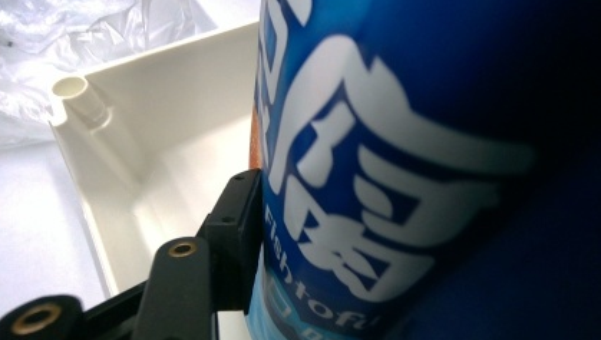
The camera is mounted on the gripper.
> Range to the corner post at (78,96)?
16.2 cm
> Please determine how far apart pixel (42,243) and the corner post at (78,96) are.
10.4 cm
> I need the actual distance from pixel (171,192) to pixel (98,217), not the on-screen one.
4.8 cm
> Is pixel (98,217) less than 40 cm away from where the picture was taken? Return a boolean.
True
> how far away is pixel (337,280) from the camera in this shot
6.3 cm
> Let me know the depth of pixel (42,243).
19.7 cm
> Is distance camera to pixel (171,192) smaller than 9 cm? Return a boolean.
False
